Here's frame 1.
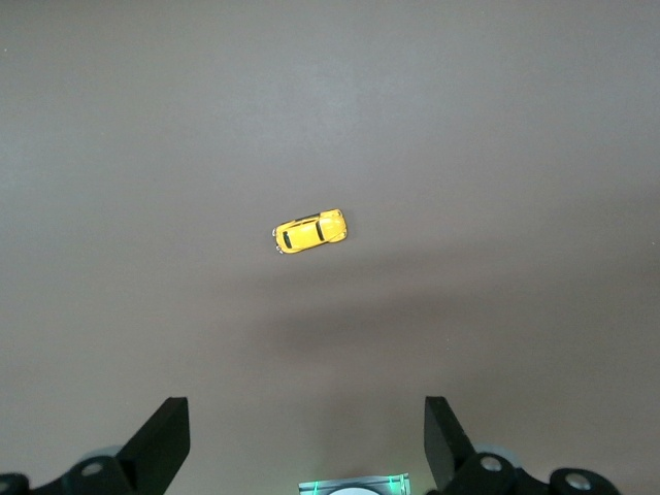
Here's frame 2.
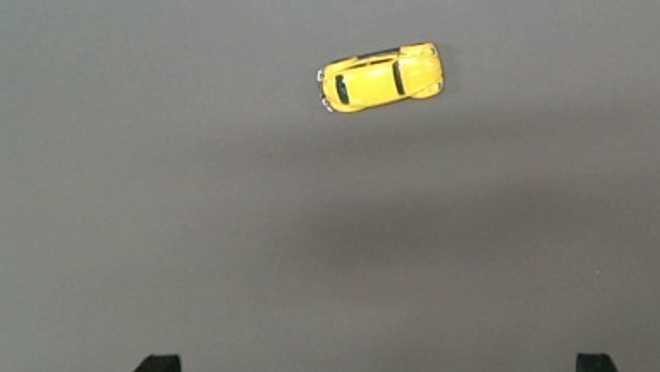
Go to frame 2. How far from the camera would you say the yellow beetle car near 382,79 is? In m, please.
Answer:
around 0.571 meters
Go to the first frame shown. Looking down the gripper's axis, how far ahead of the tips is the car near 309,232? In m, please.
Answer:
around 0.422 meters
